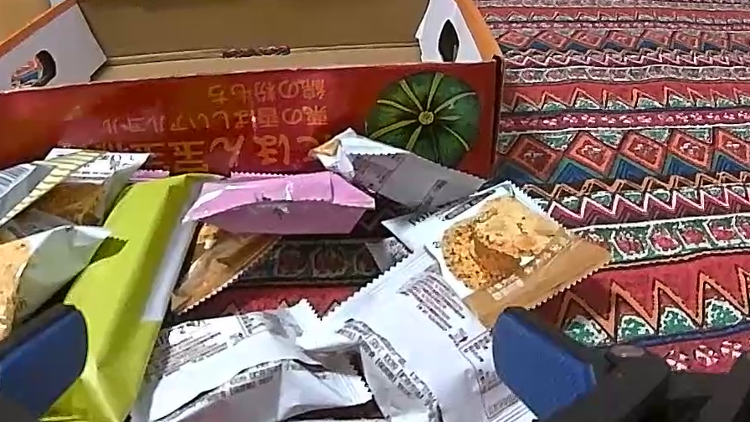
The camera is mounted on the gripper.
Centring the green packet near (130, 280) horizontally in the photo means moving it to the right.
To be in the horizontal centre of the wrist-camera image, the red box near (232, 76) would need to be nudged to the right.
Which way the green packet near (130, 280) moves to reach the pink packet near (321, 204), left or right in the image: right.
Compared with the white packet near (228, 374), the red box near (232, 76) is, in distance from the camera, farther.
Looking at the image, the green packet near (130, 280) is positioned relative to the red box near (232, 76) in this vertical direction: down.
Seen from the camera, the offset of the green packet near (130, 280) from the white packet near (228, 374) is 1.5 inches left, 1.1 inches up and 0.8 inches forward.
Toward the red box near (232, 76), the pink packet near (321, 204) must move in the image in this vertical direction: up.
